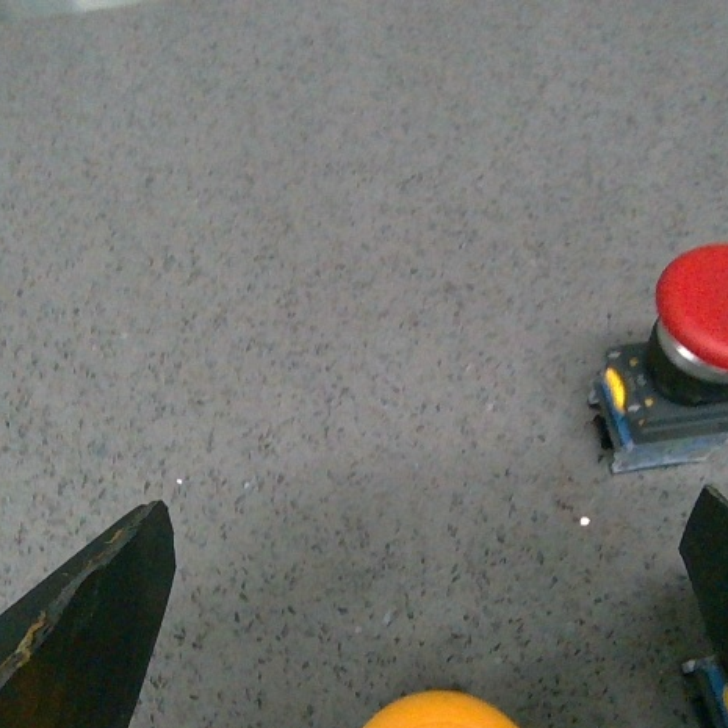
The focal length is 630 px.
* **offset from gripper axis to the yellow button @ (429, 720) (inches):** right 0.1; down 1.5
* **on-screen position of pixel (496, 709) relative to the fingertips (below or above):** below
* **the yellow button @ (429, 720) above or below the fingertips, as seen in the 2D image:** below
